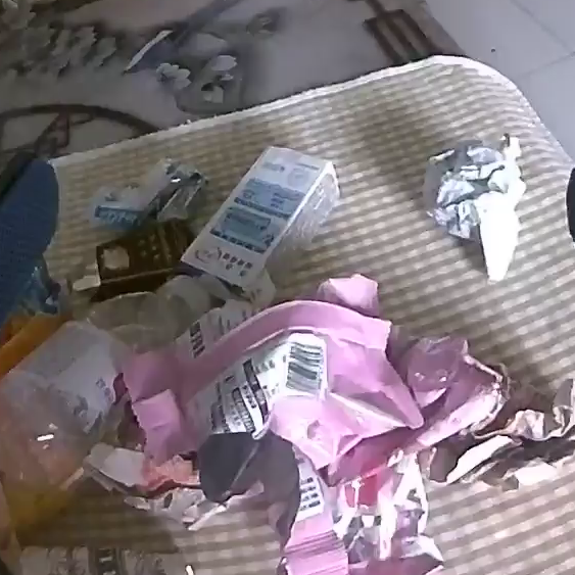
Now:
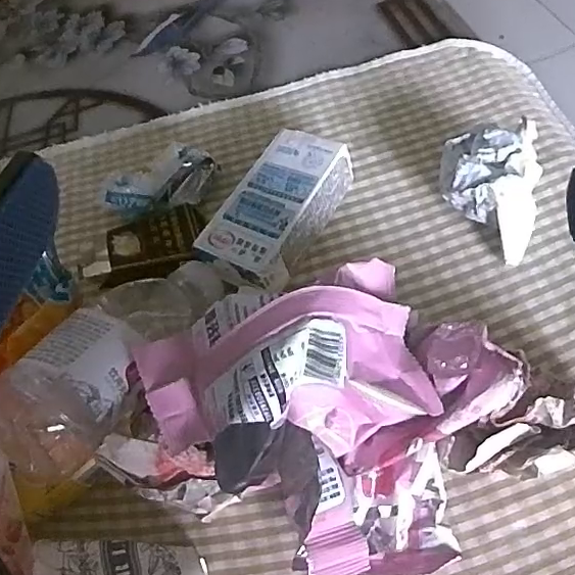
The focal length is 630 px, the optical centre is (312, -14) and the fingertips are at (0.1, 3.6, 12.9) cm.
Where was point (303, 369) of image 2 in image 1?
[284, 381]
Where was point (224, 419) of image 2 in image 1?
[207, 429]
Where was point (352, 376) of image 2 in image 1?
[333, 389]
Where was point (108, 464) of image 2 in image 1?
[97, 473]
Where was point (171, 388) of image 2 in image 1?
[156, 399]
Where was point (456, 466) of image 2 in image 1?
[437, 477]
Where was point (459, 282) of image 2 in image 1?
[442, 297]
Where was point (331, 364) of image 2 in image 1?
[312, 376]
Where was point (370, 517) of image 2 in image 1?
[353, 526]
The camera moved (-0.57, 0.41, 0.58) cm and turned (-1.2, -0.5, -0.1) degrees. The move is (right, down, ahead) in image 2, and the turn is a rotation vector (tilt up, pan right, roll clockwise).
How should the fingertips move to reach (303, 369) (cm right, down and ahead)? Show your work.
In image 1: (284, 381)
Lens distortion: too large to triangulate
Estimated depth: about 20.3 cm
Right of the camera: about -0.4 cm
Down from the camera: about 14.3 cm
Offset = (right, down, depth) - fingertips = (-0.4, 14.3, 20.3) - (0.1, 3.6, 12.9) = (-0.5, 10.7, 7.4) cm
If I closed now, would that point be between the fingertips? no
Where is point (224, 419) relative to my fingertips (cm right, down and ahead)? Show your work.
In image 1: (207, 429)
Lens distortion: too large to triangulate
Estimated depth: about 19.6 cm
Right of the camera: about -3.4 cm
Down from the camera: about 16.5 cm
Offset = (right, down, depth) - fingertips = (-3.4, 16.5, 19.6) - (0.1, 3.6, 12.9) = (-3.5, 12.9, 6.7) cm
If I closed now, would that point be between the fingertips? no
